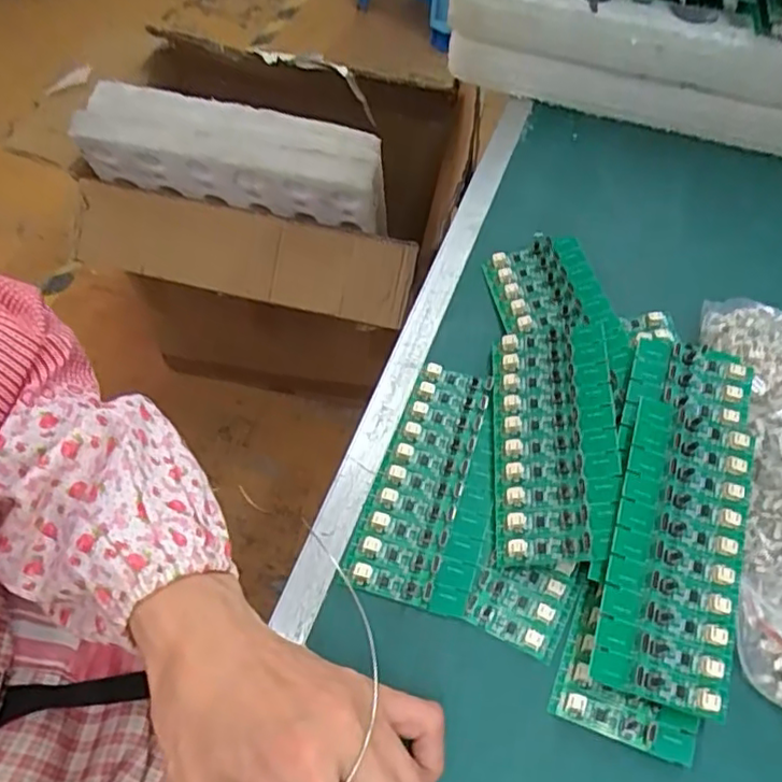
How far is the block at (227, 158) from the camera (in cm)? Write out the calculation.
Edge pixels: (69, 126), (385, 190)
True span ≈ 41.4 cm
Span in pixels = √((385 − 69)² + (190 − 126)²) = 322 px
Focal length ≈ 670 px
Distance from the camera = focal length × true span / span in pixels = 670 × 41.4 / 322 = 86.1 cm
